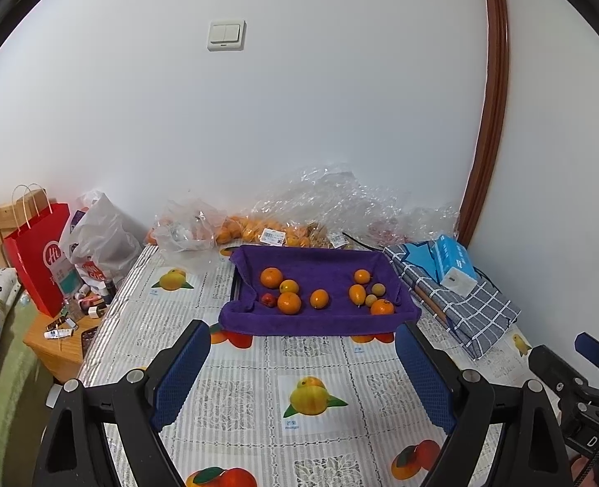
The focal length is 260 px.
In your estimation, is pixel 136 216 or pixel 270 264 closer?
pixel 270 264

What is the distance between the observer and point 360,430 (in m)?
0.256

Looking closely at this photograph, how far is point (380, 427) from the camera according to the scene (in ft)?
0.848

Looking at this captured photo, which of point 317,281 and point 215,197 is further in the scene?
point 215,197

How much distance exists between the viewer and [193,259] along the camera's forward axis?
53.3 cm

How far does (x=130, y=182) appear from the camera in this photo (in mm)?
597

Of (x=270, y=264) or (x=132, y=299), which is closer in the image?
(x=132, y=299)

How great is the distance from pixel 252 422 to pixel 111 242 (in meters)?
0.549

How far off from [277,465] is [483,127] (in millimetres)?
967

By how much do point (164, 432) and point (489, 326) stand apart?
23.80 inches

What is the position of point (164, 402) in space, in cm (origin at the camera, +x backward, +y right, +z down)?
(-6.1, -4.4, 5.0)

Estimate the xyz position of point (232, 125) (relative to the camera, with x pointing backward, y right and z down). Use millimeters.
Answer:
(-571, -166, -294)

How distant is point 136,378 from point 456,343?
50.8 centimetres

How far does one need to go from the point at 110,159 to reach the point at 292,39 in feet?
1.917

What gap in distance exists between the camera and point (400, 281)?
0.491 m

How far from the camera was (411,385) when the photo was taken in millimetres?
317

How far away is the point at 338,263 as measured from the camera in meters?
0.570

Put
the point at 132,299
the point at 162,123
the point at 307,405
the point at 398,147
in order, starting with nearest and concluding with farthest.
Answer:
the point at 307,405 < the point at 132,299 < the point at 162,123 < the point at 398,147

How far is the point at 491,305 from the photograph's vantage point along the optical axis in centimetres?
45.7

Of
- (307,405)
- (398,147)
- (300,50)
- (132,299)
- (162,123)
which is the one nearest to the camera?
(307,405)

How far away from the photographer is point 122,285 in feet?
1.420

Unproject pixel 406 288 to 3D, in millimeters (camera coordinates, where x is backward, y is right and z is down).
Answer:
(-475, 215, 89)
